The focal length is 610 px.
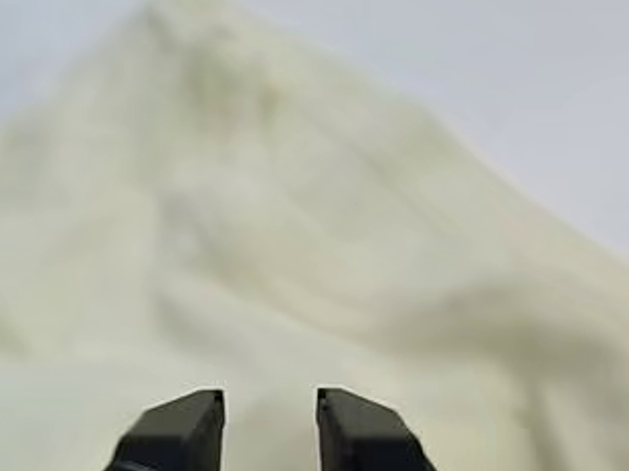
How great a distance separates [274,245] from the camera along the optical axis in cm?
16.3

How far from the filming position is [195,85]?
0.749ft

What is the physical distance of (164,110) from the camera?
228mm

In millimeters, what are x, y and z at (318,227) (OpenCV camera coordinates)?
(1, -2, 164)

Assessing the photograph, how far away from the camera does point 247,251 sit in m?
0.164

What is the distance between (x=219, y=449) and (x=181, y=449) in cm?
1.7

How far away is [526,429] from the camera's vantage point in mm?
108

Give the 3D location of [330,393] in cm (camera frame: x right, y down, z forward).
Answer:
(0.3, 2.5, 9.5)

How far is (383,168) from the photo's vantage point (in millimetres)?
170

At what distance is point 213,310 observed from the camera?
0.505 feet

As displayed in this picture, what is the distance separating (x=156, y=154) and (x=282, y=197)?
5.9cm

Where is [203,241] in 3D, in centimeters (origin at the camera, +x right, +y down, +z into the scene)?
(-3.1, 0.2, 17.1)

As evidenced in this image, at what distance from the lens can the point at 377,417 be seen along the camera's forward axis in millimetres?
80

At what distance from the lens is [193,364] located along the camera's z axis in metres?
0.145
